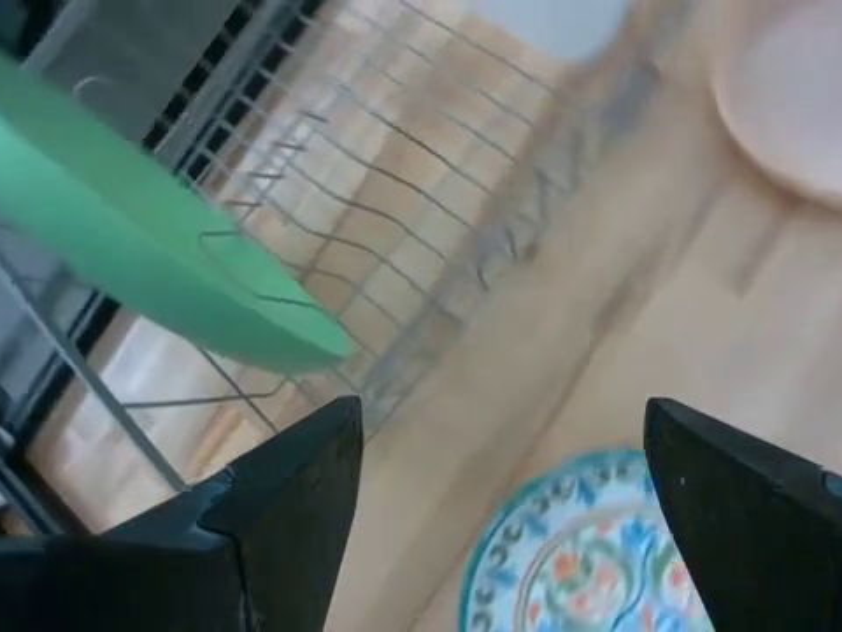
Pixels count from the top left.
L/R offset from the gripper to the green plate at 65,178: 14cm to the left.
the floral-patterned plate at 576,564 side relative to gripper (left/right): Right.
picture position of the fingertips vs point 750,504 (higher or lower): Higher.
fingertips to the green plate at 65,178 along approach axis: 10cm.
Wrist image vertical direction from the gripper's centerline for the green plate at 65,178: Up.
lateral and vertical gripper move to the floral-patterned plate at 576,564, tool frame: 6cm to the right; 19cm down.
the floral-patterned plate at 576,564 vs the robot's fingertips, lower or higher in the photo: Lower.
